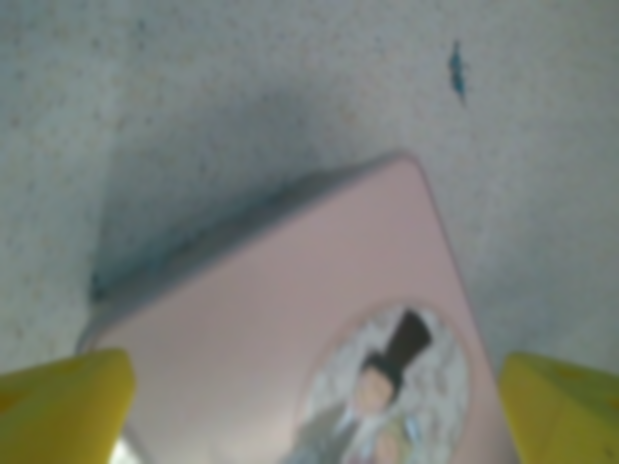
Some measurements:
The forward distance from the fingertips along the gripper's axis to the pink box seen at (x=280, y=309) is 2.4 in.
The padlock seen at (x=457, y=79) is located 12.6 in from the end effector's fingertips.
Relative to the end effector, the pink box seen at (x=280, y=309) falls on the left.
